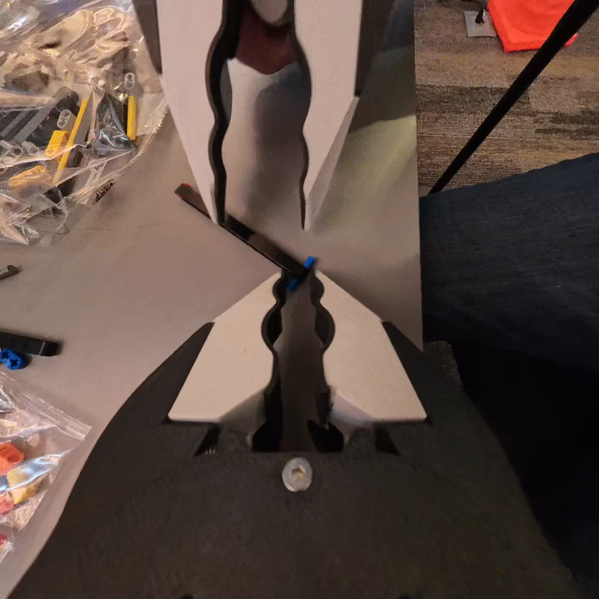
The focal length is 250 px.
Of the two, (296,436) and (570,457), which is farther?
(570,457)

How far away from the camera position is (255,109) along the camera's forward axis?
18.3 centimetres

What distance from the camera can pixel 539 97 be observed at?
1.03m

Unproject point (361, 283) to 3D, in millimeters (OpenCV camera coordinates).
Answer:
(38, -10, 153)

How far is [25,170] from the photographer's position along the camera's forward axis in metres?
0.17

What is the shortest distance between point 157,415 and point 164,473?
0.02 metres

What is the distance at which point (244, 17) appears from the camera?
0.12m

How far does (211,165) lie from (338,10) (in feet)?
0.25

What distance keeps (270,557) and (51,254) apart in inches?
8.24

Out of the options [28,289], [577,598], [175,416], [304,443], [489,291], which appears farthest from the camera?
[489,291]

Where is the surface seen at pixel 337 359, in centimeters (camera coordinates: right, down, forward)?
(1.2, 1.9, 7.9)

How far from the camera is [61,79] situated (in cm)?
15.5

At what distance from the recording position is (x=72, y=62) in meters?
0.15

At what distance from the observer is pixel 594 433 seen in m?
0.16

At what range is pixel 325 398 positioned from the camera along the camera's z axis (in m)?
0.07

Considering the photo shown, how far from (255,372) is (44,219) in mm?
195

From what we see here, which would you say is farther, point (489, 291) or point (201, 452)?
point (489, 291)
